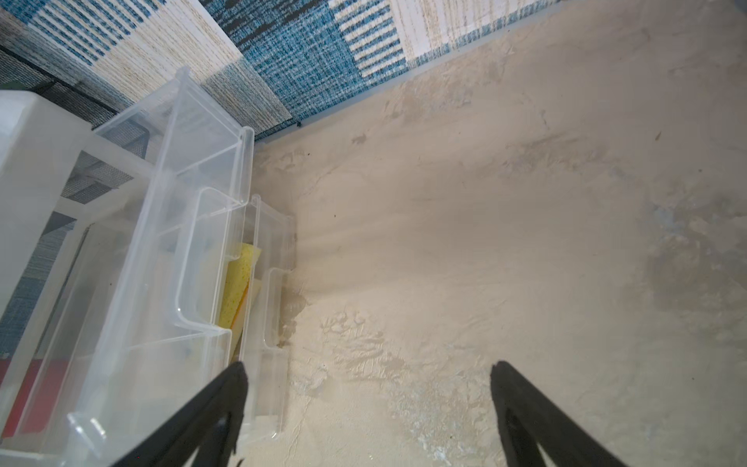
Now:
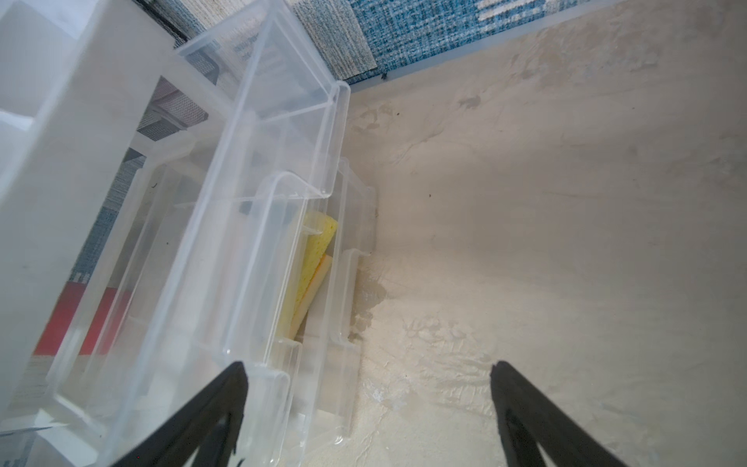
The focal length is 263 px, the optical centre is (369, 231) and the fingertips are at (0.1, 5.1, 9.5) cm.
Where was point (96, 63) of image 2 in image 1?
[24, 151]
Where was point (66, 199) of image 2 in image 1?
out of view
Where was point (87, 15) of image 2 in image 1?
[16, 117]
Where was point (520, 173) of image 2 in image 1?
[394, 189]
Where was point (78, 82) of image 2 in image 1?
[10, 167]
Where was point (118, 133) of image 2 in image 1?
[44, 195]
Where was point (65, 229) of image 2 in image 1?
out of view
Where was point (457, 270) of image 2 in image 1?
[356, 271]
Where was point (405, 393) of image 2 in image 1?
[323, 380]
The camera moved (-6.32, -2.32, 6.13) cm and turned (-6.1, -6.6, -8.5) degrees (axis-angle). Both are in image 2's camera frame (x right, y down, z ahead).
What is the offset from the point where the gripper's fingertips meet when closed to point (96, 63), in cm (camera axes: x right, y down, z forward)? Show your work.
Same point in image 1: (24, 151)
Lens distortion: small, but non-square pixels can throw off triangulation
Depth ≈ 12.5 cm
Right of the camera ≈ -13.0 cm
Down from the camera ≈ -7.5 cm
Offset = (right, down, depth) - fingertips = (-13.0, -7.5, 12.5) - (0.1, 5.1, 9.5) = (-13.1, -12.6, 3.0) cm
Between the fingers? no
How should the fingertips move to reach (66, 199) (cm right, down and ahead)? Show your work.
Same point in image 1: out of view, so can't triangulate
Depth ≈ 11.4 cm
Right of the camera = (x - centre x) · depth / focal length = (66 - 369) · 11.4 / 263 = -13.1 cm
Down from the camera = (y - centre y) · depth / focal length = (199 - 231) · 11.4 / 263 = -1.4 cm
Offset = (right, down, depth) - fingertips = (-13.1, -1.4, 11.4) - (0.1, 5.1, 9.5) = (-13.2, -6.5, 1.9) cm
Between the fingers? no
